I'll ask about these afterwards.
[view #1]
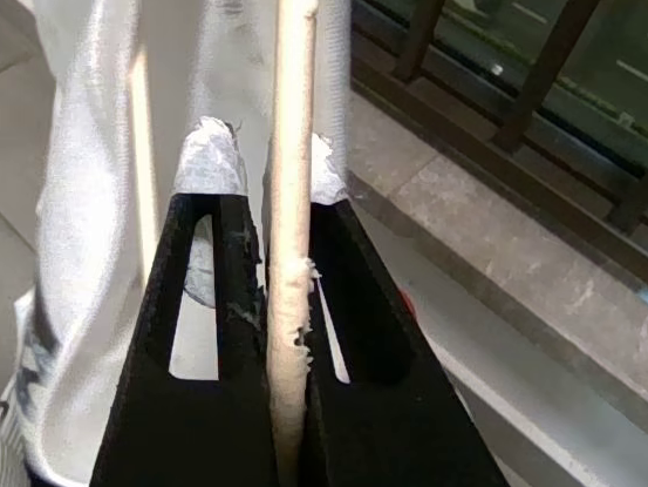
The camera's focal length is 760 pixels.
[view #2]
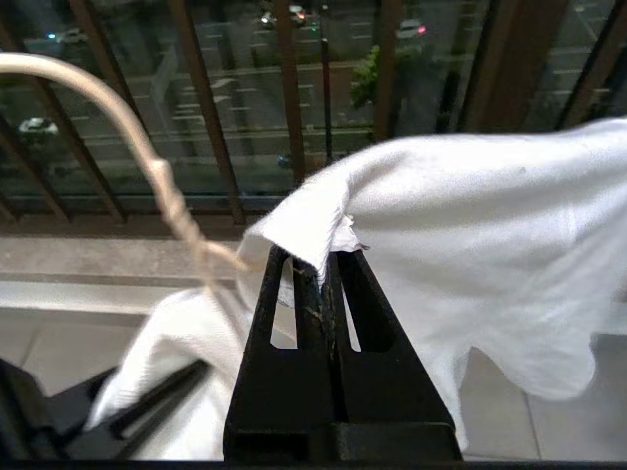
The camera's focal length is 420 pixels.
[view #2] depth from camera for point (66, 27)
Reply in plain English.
Close to 22.8 inches.
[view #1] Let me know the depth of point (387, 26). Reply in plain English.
The camera is 33.3 inches from point (387, 26).
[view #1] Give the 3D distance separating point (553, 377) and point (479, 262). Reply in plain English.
5.5 inches
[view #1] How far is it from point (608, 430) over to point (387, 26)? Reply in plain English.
My estimate is 18.1 inches.
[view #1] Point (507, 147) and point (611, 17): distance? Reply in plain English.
My estimate is 6.1 inches.
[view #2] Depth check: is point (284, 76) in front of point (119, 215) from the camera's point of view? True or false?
True.
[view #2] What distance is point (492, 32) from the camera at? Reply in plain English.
Around 20.8 inches.
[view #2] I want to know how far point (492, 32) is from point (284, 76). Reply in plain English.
Straight line: 10.6 inches.
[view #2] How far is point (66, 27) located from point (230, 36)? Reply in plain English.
I'd say 9.5 inches.
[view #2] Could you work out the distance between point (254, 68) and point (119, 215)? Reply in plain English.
It's about 17.2 inches.
